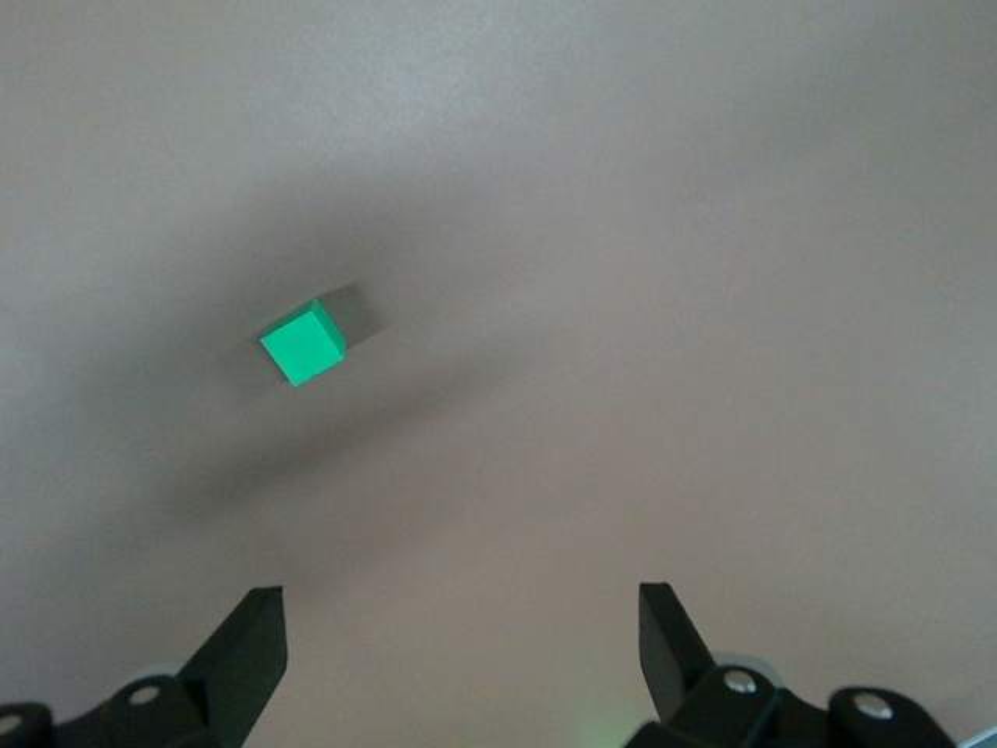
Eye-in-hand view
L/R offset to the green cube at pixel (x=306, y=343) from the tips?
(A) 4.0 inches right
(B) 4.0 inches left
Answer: (B) 4.0 inches left
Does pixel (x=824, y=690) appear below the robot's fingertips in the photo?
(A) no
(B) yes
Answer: (B) yes
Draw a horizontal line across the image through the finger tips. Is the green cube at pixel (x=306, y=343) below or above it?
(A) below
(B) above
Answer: (B) above
